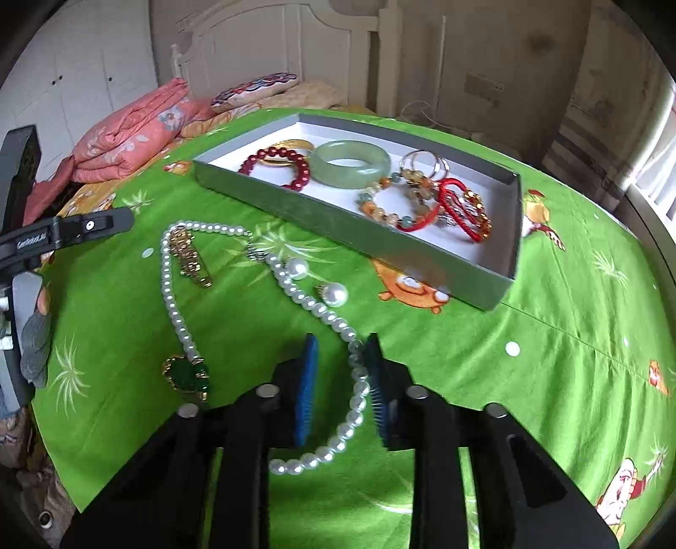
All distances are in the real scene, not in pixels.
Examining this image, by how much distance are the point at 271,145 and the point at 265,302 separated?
0.23 metres

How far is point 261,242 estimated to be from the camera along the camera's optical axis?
7.03 inches

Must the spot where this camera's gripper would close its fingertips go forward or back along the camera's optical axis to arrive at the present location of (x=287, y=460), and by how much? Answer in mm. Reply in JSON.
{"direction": "back", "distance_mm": 35}

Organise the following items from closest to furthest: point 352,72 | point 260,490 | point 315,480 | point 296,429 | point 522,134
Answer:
point 260,490
point 296,429
point 315,480
point 522,134
point 352,72

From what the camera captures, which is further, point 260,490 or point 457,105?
point 457,105

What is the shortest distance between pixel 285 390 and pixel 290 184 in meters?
0.18

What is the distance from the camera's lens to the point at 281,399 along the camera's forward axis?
0.248 feet

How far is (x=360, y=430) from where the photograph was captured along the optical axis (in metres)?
0.10

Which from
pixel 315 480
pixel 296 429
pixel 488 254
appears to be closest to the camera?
pixel 296 429

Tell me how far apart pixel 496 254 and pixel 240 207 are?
21.0cm

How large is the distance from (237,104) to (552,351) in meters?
1.06

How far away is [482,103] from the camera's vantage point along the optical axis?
2.318 ft

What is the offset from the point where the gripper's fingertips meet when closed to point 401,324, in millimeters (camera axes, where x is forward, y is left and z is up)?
(10, -32, 12)

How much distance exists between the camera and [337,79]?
868 millimetres

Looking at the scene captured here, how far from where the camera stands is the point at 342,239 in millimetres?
170

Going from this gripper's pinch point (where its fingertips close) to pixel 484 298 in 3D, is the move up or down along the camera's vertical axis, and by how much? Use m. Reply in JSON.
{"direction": "up", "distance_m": 0.025}

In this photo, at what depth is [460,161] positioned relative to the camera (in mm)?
235

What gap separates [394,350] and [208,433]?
0.315 ft

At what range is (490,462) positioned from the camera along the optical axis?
4.9cm

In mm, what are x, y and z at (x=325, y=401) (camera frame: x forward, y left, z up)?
(112, 7, -57)

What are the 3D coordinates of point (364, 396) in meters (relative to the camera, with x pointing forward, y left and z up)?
(0.113, -0.012, -0.055)

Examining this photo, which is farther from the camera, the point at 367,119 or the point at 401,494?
the point at 367,119

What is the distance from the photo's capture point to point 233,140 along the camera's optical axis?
0.24 m

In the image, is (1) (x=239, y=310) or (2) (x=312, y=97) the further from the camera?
(2) (x=312, y=97)

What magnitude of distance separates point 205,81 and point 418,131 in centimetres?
159.5

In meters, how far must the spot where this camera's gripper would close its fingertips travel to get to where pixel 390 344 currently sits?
0.03

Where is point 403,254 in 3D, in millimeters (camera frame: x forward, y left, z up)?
(148, -37, 15)
